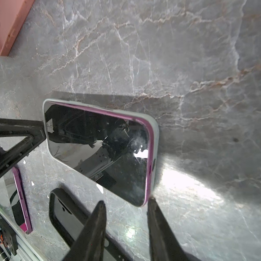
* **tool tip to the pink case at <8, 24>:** 27.5 cm
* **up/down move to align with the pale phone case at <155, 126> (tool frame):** Up: 3.5 cm
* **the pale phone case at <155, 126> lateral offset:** Right: 2.5 cm
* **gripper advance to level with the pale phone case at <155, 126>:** 4.0 cm
